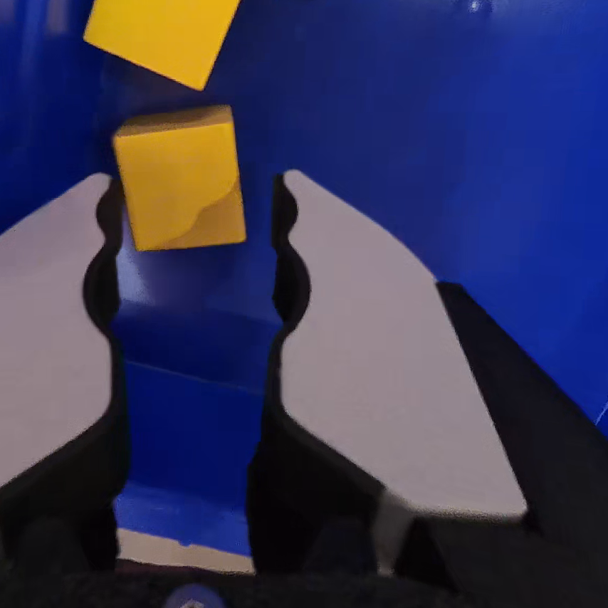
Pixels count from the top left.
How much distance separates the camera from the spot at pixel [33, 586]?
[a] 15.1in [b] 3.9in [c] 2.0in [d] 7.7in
c
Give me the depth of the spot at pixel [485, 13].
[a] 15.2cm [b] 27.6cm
a
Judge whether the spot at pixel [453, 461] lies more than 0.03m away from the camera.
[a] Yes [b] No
a
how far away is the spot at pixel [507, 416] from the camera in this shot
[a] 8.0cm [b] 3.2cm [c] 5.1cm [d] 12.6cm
a
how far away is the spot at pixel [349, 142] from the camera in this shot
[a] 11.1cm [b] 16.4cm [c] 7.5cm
b
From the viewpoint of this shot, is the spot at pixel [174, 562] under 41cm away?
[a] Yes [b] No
a
